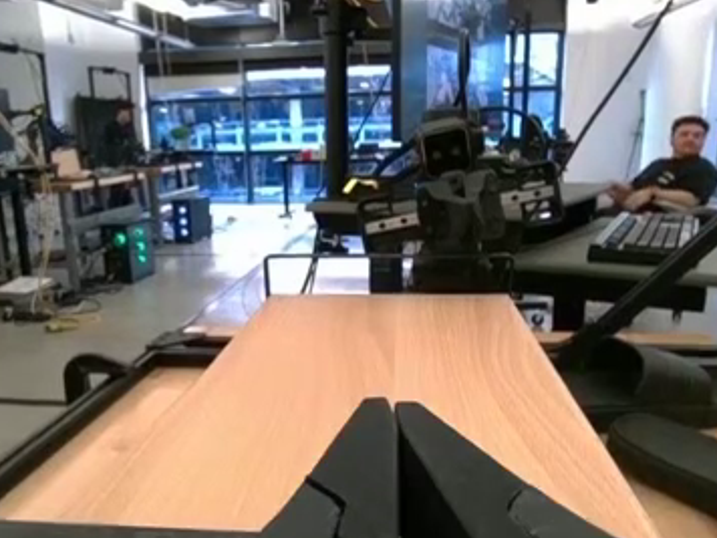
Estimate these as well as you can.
From the viewpoint of this photo, the spot at [69, 446] is 0.59 metres away.
Measured from the camera, the spot at [41, 164] sits behind the spot at [460, 81] by 2.73 metres.
The distance from the camera to the spot at [611, 468] is 0.26 metres.
Of the spot at [236, 341] and the spot at [242, 47], the more distant from the viewpoint is the spot at [242, 47].
The spot at [309, 109] sits 5.33 metres from the camera.
A straight line from the spot at [611, 468] to the spot at [460, 81] would be 1.29 metres long.
